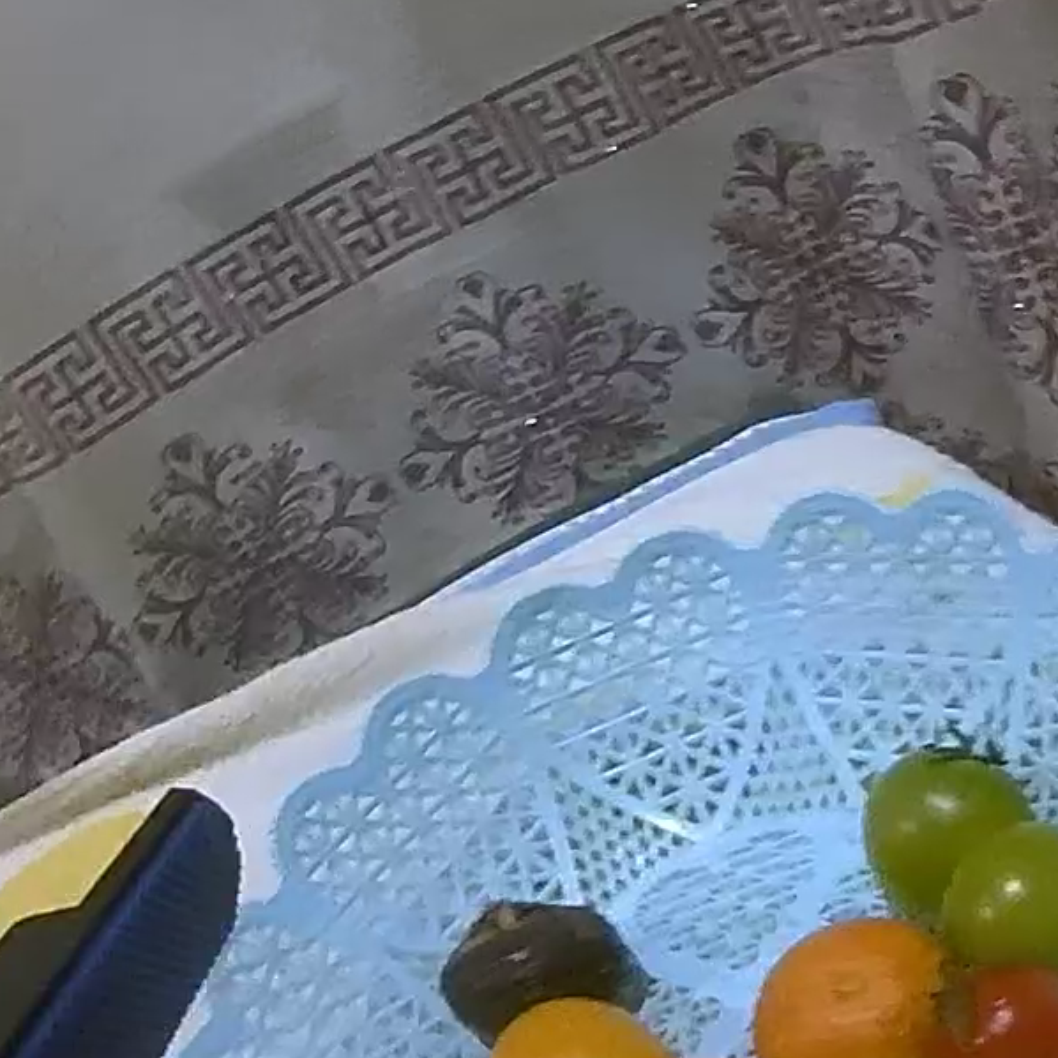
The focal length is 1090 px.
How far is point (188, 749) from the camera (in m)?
0.424
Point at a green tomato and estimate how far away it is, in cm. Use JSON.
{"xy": [933, 802], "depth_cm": 19.7}
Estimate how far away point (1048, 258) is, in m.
0.422
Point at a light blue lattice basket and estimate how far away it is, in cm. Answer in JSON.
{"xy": [668, 739], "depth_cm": 27.4}
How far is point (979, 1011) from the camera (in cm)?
14.6
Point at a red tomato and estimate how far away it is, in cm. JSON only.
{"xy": [1011, 1050], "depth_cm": 14.1}
